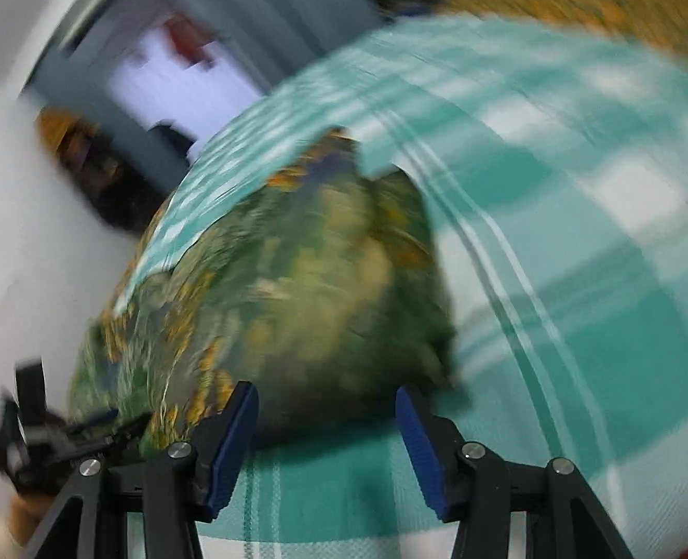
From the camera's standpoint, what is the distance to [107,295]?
1.866 meters

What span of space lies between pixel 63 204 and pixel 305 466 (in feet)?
8.777

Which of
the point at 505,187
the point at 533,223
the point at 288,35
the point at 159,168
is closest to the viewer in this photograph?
the point at 533,223

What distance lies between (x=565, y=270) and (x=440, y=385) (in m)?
0.099

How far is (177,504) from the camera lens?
0.164ft

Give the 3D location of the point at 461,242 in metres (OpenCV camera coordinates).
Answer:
(0.081, -0.026, 0.208)

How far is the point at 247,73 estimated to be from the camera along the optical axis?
6.923 feet

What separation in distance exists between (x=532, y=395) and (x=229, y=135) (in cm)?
147.6

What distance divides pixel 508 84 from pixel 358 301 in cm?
39.6

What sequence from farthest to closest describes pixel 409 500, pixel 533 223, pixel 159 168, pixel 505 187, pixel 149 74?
pixel 149 74 > pixel 159 168 > pixel 505 187 > pixel 533 223 > pixel 409 500

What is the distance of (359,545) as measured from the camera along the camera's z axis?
0.120 meters

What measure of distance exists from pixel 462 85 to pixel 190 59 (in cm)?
366.4

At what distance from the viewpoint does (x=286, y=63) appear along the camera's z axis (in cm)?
191.9

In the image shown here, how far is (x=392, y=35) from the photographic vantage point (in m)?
1.046

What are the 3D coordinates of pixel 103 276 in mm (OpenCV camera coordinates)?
(-1788, -58, 1889)

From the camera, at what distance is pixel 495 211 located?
21.3cm

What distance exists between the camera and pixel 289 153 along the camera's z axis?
574 mm

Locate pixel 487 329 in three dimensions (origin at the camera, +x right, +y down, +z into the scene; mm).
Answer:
(77, 25, 156)

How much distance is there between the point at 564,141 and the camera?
0.219 meters

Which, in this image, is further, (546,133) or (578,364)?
(546,133)

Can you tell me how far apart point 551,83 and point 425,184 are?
0.253 m

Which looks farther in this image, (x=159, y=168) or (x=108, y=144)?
(x=159, y=168)
